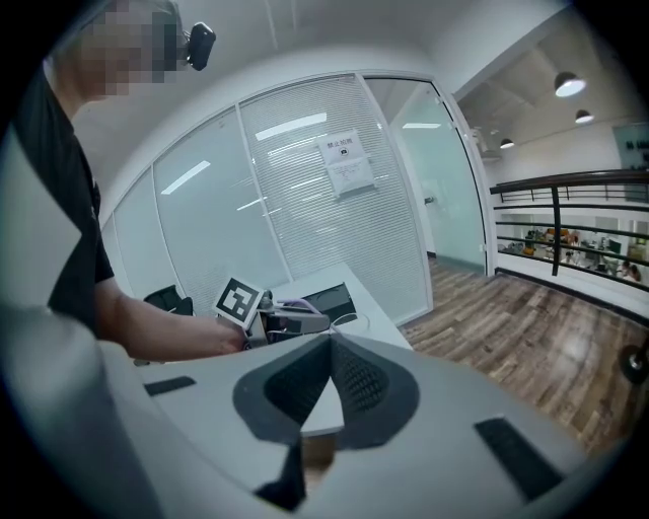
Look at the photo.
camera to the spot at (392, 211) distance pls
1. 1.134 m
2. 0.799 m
1.
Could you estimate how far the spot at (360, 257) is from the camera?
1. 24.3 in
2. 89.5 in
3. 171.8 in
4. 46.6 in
4.
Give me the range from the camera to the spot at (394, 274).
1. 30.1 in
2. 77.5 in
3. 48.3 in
3.
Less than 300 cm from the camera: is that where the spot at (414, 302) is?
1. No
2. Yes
2.
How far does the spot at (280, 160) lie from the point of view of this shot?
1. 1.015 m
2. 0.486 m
1.
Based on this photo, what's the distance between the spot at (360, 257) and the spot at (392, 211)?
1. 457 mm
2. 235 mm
1.
